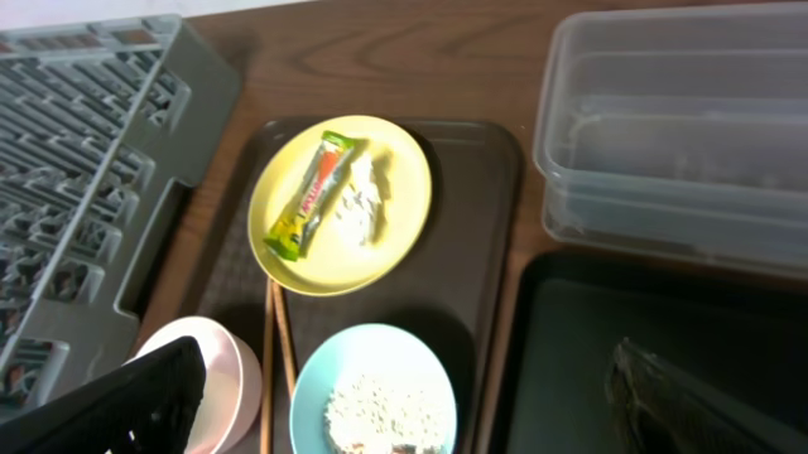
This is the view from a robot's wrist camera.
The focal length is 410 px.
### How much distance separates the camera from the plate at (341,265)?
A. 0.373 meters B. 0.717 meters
A.

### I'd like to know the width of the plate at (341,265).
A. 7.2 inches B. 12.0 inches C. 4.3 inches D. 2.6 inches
A.

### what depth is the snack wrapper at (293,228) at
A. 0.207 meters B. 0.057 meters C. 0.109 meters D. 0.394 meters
D.

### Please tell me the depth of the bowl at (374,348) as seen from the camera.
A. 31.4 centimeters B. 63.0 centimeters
A.

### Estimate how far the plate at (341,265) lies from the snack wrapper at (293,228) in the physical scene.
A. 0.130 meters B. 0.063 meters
B.

